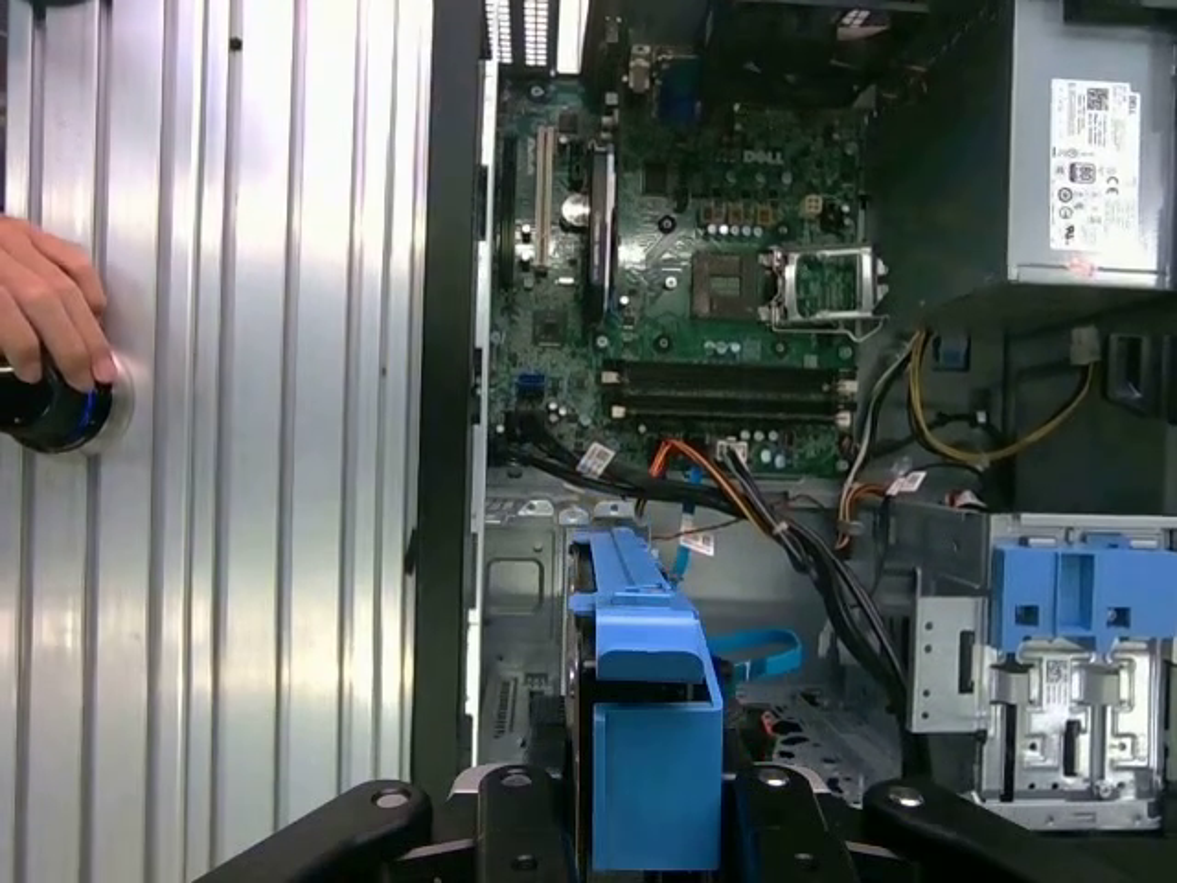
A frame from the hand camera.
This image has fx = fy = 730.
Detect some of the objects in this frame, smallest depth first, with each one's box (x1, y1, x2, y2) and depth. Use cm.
- blue plastic drive bracket: [570, 528, 723, 872]; 11.8 cm
- blue plastic drive bracket: [989, 535, 1177, 655]; 31.7 cm
- grey power supply: [866, 0, 1175, 329]; 32.8 cm
- black cable bundle: [495, 416, 929, 774]; 36.6 cm
- desktop computer case: [0, 0, 432, 883]; 46.0 cm
- green motherboard: [489, 81, 863, 476]; 46.1 cm

